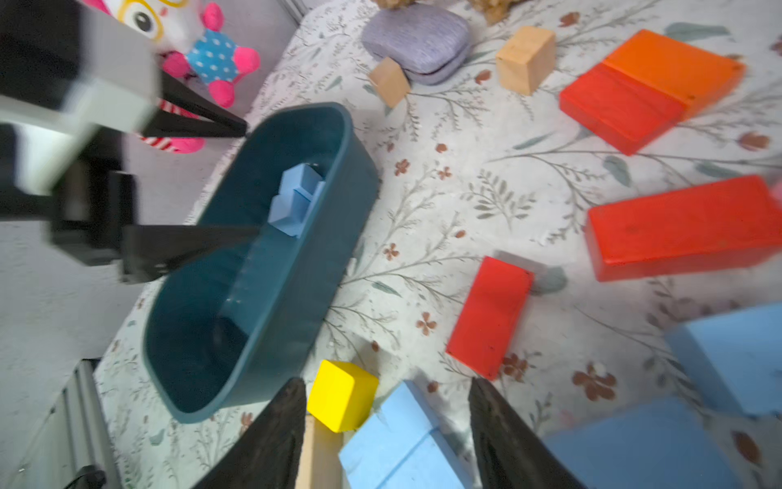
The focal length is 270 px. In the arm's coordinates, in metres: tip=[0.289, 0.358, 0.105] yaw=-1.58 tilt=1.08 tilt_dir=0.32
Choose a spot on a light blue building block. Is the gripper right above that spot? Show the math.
Light blue building block: at (430, 469)
Spot straight below the gripper: (464, 401)
Gap right in the image ≈ -0.018 m
Gap up in the image ≈ -0.029 m
Image right, in the arm's axes = (cos(yaw), sin(yaw)) = (cos(-1.58), sin(-1.58)) = (-0.009, -1.000)
Image up, in the arm's axes = (-sin(yaw), cos(yaw)) = (1.000, -0.009)
Move = gap right * image right + gap up * image up = -0.018 * (-0.009, -1.000) + (-0.029) * (1.000, -0.009) = (-0.029, 0.018) m
Goal = tip + move = (0.289, 0.358) + (-0.029, 0.018) = (0.260, 0.376) m
Distance to move = sqrt((-0.029)^2 + 0.018^2) = 0.034 m
Lined up (within 0.02 m)? 0.034 >= 0.02, so no
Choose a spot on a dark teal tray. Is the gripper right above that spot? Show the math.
Dark teal tray: at (240, 308)
Spot straight below the gripper: (464, 401)
Gap right in the image ≈ -0.231 m
Gap up in the image ≈ 0.082 m
Image right, in the arm's axes = (cos(yaw), sin(yaw)) = (cos(-1.58), sin(-1.58)) = (-0.009, -1.000)
Image up, in the arm's axes = (-sin(yaw), cos(yaw)) = (1.000, -0.009)
Move = gap right * image right + gap up * image up = -0.231 * (-0.009, -1.000) + 0.082 * (1.000, -0.009) = (0.084, 0.230) m
Goal = tip + move = (0.289, 0.358) + (0.084, 0.230) = (0.373, 0.588) m
Distance to move = sqrt(0.084^2 + 0.230^2) = 0.245 m
Lined up (within 0.02 m)? 0.245 >= 0.02, so no
